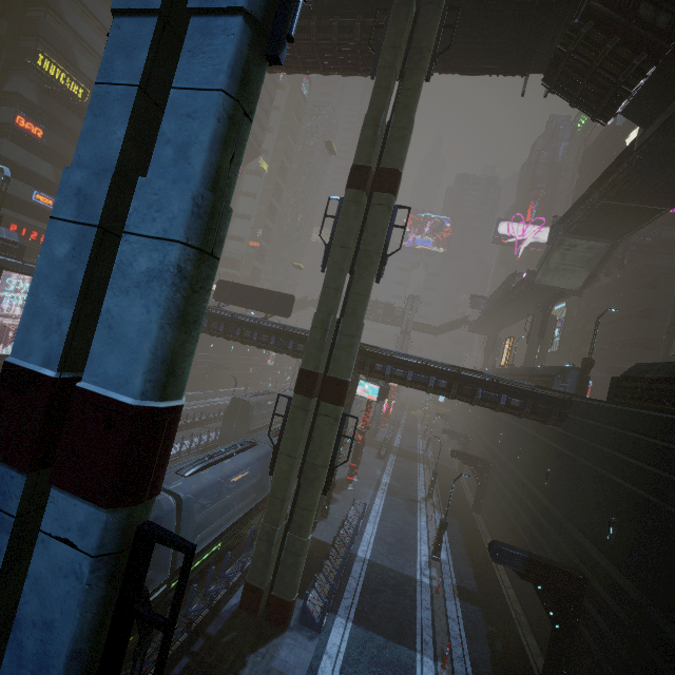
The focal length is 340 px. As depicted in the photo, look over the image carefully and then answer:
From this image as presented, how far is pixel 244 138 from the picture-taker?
4.11 meters

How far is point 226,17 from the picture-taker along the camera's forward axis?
150 inches

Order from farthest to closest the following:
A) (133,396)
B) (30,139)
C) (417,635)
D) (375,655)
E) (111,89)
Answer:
1. (30,139)
2. (417,635)
3. (375,655)
4. (111,89)
5. (133,396)

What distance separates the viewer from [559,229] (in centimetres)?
3002

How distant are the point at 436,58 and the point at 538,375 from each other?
2191cm

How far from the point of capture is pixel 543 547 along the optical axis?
17.7m

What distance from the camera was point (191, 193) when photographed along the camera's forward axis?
3.64 m

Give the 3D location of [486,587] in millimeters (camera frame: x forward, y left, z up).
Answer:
(19719, -8719, -14635)

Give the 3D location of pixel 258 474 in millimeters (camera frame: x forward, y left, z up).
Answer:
(19016, 4427, -7695)

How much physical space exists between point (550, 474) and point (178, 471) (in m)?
19.6

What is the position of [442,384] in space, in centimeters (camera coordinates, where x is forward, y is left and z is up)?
(2008, -624, -279)

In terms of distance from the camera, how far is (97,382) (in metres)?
3.69

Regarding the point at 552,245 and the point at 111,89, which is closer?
the point at 111,89

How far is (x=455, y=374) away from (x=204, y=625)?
16.3 meters

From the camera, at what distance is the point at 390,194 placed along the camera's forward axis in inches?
552

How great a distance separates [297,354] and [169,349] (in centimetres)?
1903

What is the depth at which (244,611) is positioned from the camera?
45.4 ft

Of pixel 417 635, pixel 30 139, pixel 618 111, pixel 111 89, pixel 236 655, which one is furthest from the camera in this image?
pixel 30 139

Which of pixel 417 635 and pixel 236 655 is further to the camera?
pixel 417 635

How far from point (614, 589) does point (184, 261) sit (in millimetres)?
17168

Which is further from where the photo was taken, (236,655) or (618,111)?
(618,111)

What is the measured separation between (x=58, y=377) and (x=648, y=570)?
54.6 ft

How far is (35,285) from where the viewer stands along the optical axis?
404 cm
